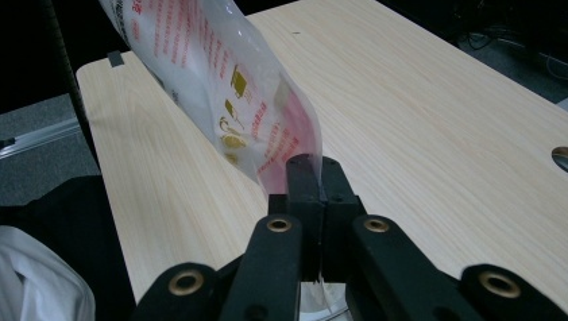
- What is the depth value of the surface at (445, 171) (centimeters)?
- Somewhere near 35.7 centimeters.
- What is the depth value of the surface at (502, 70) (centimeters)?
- Somewhere near 147.4 centimeters.
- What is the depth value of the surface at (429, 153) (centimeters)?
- Somewhere near 37.5 centimeters.
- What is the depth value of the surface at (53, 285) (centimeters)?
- Somewhere near 30.2 centimeters.
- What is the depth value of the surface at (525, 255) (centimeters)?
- Somewhere near 29.5 centimeters.
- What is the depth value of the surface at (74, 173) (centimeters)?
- Somewhere near 111.9 centimeters.
